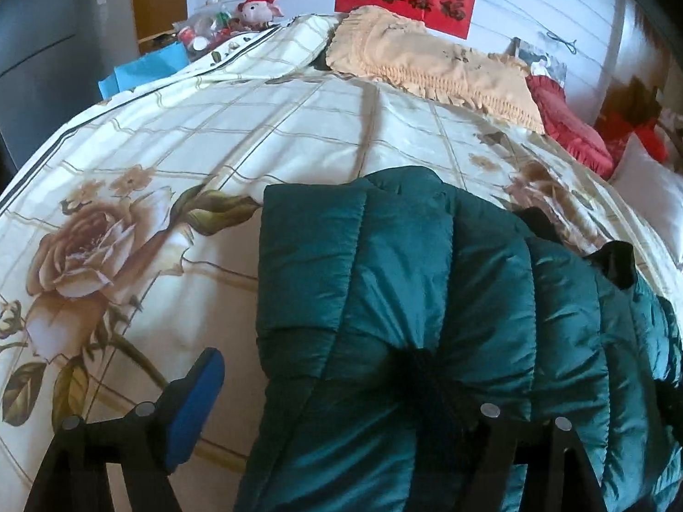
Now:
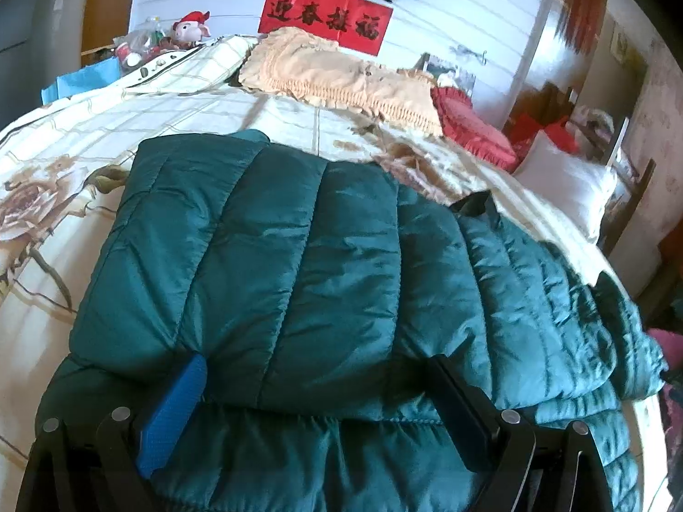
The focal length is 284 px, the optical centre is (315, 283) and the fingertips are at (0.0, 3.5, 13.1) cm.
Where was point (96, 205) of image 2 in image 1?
[198, 258]
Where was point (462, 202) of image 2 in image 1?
[606, 256]
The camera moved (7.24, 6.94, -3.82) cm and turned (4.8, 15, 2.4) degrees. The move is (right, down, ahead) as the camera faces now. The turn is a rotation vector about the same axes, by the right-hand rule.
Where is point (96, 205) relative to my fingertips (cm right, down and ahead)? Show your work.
Same point in image 1: (198, 258)
Lens distortion: too large to triangulate
Estimated depth ~ 18.6 cm
Right of the camera ~ -19.1 cm
Down from the camera ~ -6.8 cm
Offset = (right, down, depth) - fingertips = (-19.1, -6.8, 18.6) - (0.0, 3.5, 13.1) = (-19.1, -10.3, 5.5) cm
Between the fingers? no
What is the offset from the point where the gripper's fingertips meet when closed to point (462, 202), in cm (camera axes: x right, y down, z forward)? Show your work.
Same point in image 1: (606, 256)
Lens distortion: large, but it mostly cancels out here
With the camera's turn undone = (606, 256) rotated by (-4.8, -15, -2.4) degrees = (482, 274)
Shift in y = 274 - 202 = 72 px
Pixels from centre = 274 - 283 = -9 px
Depth = (focal length * move down - pixels from centre * move ahead) / shift = (284 * 6.94 - (-9) * (-3.82)) / 72 = (1970.96 - 34.38) / 72 = 1936.58 / 72 = 26.9 cm
Right of the camera ~ 15.9 cm
Down from the camera ~ -8.7 cm
Offset = (right, down, depth) - fingertips = (15.9, -8.7, 26.9) - (0.0, 3.5, 13.1) = (15.9, -12.2, 13.8) cm
Between the fingers? no
